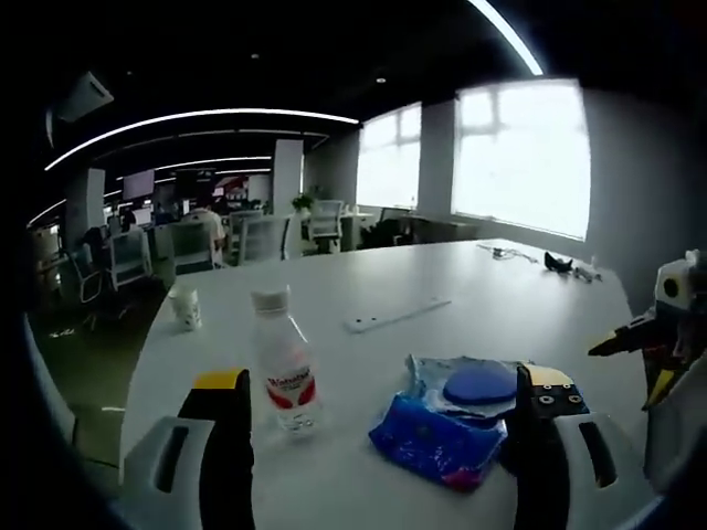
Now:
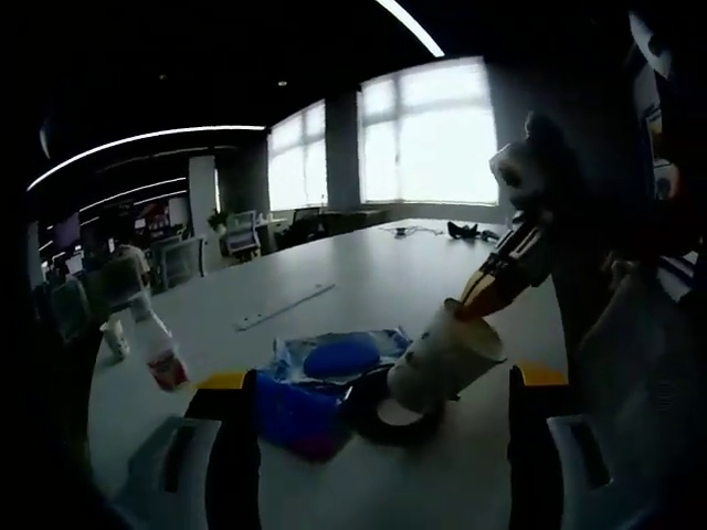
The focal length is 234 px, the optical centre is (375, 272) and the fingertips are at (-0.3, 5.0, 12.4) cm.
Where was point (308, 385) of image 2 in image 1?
[456, 415]
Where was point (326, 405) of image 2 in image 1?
[488, 441]
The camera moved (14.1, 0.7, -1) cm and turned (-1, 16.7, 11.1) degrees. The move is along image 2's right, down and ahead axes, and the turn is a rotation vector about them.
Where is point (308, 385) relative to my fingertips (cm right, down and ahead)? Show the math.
Same point in image 1: (456, 415)
Lens distortion: too large to triangulate
Depth by eye ~ 26.6 cm
Right of the camera ~ -8.6 cm
Down from the camera ~ 14.6 cm
From the fingertips = (right, down, depth) - fingertips = (-8.6, 14.6, 26.6) - (-0.3, 5.0, 12.4) = (-8.3, 9.6, 14.2) cm
Between the fingers? no
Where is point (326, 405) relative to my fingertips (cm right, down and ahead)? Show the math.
Same point in image 1: (488, 441)
Lens distortion: too large to triangulate
Depth by eye ~ 21.5 cm
Right of the camera ~ -5.2 cm
Down from the camera ~ 14.1 cm
From the fingertips = (right, down, depth) - fingertips = (-5.2, 14.1, 21.5) - (-0.3, 5.0, 12.4) = (-4.9, 9.1, 9.1) cm
Between the fingers? no
